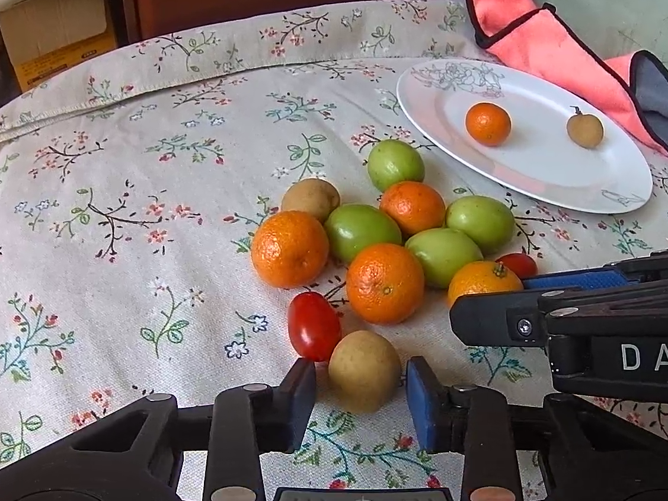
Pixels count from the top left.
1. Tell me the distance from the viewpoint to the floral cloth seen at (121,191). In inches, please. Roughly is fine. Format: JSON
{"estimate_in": 9}
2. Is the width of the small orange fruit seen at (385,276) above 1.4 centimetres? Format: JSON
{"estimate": true}
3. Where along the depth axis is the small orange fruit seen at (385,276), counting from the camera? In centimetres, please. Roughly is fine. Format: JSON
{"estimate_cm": 17}
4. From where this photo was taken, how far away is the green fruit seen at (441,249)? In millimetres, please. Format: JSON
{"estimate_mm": 191}
